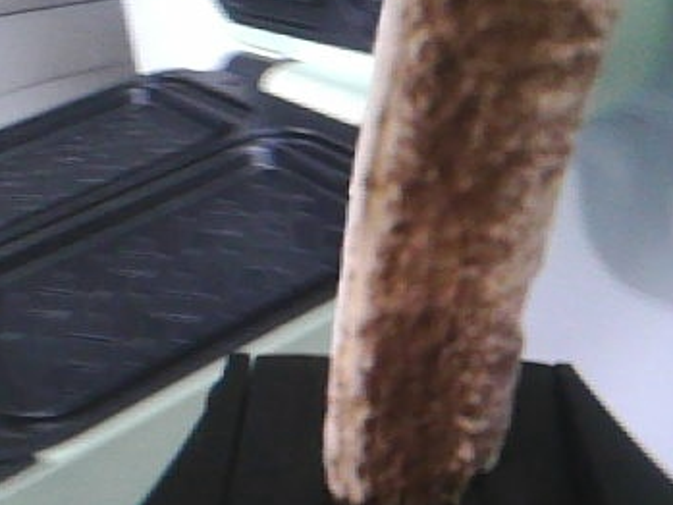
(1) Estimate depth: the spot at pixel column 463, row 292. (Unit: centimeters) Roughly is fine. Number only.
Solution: 8
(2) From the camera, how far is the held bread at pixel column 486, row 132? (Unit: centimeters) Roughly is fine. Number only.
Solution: 7
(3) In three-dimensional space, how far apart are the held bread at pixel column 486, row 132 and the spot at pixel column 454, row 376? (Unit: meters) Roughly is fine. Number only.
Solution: 0.02
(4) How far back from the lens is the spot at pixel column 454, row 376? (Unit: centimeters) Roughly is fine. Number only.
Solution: 8
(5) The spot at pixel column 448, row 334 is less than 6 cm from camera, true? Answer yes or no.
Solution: no
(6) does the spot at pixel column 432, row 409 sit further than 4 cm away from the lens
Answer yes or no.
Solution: yes
